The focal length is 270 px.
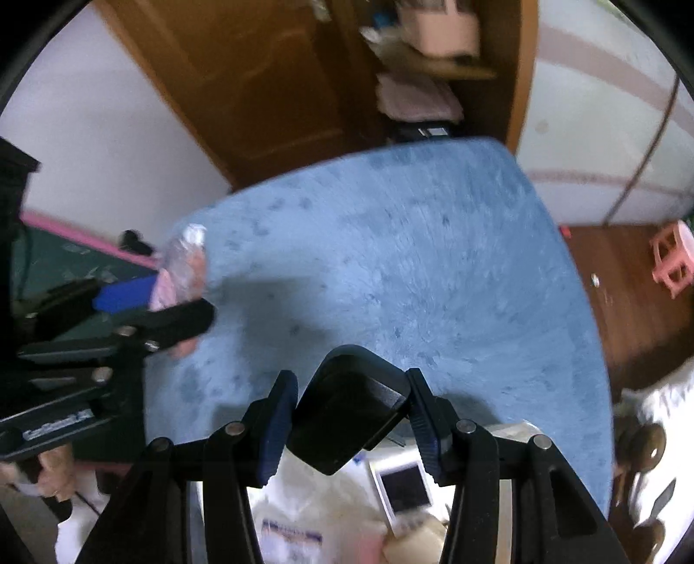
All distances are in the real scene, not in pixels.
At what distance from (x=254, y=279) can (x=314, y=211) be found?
127mm

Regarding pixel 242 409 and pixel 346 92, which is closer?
pixel 242 409

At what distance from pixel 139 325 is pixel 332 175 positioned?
371mm

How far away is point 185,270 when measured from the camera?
108 millimetres

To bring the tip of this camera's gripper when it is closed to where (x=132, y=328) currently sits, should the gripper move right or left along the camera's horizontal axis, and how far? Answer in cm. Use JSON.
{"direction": "left", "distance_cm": 8.7}

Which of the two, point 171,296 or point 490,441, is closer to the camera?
point 490,441

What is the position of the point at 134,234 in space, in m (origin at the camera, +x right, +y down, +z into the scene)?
(-0.512, -0.172, 0.463)

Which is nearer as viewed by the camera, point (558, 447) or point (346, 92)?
point (558, 447)

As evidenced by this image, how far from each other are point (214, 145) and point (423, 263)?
1356mm

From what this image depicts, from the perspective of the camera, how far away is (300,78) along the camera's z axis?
82.0 cm

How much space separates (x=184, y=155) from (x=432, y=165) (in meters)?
1.191

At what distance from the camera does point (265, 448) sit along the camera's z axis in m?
0.069

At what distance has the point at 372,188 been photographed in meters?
0.355

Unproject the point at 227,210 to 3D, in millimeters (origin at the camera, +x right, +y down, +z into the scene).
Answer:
(-218, -170, 414)

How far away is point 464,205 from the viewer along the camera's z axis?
0.313 m

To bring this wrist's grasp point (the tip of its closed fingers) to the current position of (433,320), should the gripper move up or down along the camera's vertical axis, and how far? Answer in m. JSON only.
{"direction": "up", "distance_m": 0.022}

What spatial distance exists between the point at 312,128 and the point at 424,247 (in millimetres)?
1155

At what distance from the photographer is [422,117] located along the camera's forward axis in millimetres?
706

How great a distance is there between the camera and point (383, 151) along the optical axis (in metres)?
0.378

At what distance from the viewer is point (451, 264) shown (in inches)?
11.49

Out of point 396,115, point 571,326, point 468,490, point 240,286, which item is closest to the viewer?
point 468,490

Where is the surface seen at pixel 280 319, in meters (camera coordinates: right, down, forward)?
(-0.085, 0.015, 0.317)

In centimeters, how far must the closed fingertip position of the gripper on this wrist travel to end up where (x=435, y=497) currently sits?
17.1

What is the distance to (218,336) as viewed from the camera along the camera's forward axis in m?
0.330

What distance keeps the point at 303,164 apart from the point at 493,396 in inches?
56.70

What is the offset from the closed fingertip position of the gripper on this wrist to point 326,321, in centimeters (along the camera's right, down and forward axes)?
(-2.9, -2.0, 17.3)

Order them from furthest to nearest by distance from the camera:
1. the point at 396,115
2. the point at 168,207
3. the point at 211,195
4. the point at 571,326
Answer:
the point at 211,195 → the point at 168,207 → the point at 396,115 → the point at 571,326
